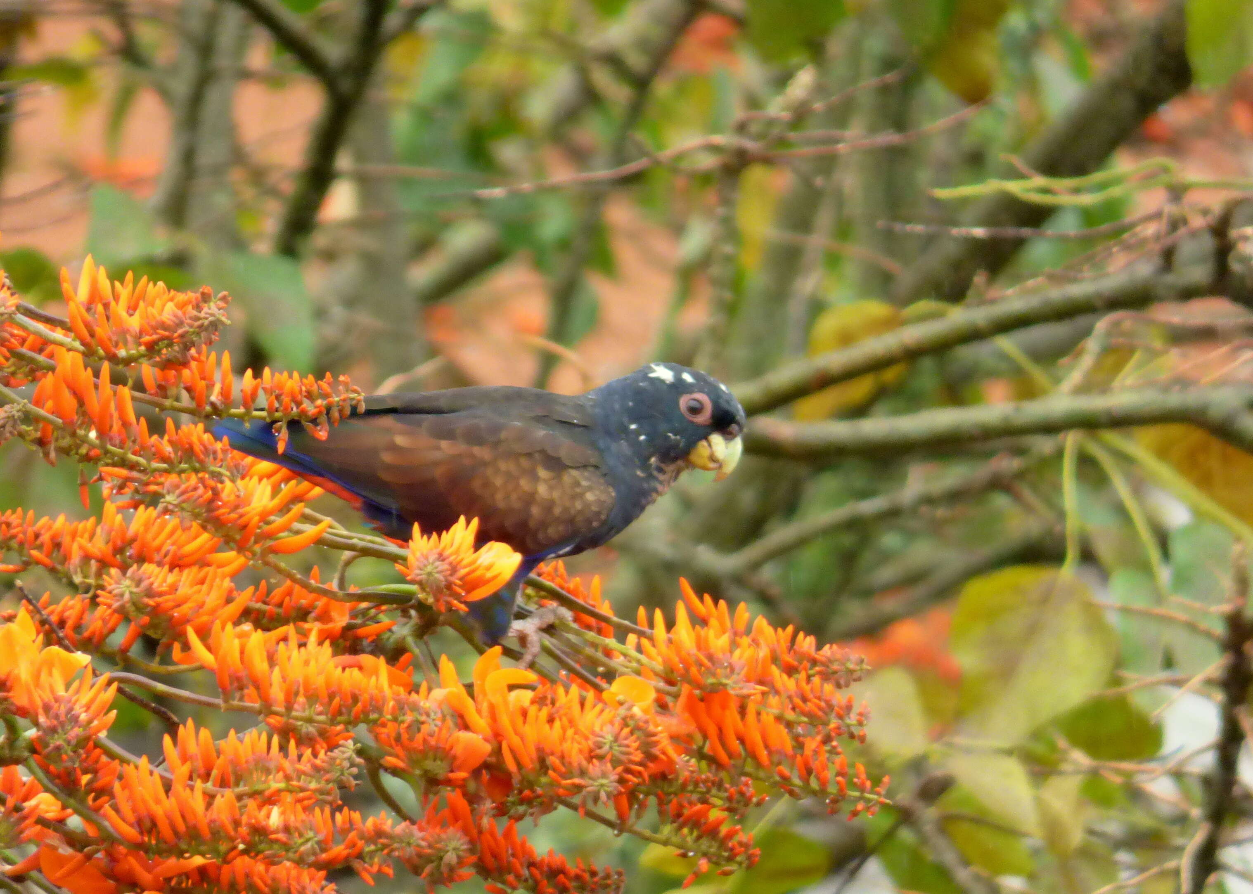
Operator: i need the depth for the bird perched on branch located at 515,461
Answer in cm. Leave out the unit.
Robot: 107.5
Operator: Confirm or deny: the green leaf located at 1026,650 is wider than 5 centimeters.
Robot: Yes
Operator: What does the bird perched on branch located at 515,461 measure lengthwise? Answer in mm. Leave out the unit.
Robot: 289
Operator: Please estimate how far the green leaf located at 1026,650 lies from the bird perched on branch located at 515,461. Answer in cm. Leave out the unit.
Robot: 31.3
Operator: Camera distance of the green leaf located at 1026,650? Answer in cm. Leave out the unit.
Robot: 112.1
